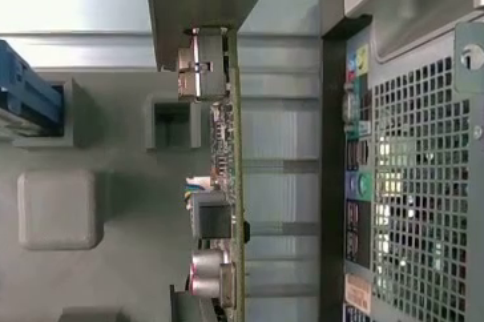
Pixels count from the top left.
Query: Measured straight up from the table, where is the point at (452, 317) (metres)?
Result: 0.133
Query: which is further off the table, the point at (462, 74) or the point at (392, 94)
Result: point at (462, 74)
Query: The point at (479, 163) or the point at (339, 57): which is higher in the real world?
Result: point at (479, 163)
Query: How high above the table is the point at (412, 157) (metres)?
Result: 0.097
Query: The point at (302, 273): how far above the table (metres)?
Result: 0.000
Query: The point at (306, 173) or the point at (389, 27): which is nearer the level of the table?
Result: point at (306, 173)
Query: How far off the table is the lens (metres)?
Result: 0.332
